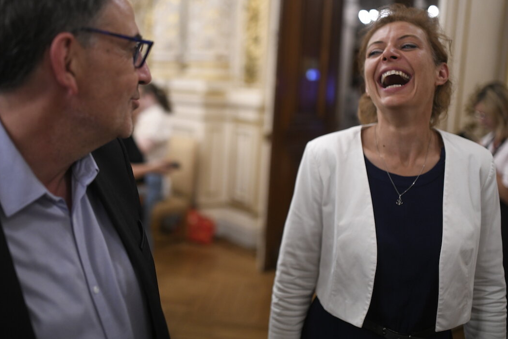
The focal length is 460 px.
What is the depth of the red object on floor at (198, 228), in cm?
461.7
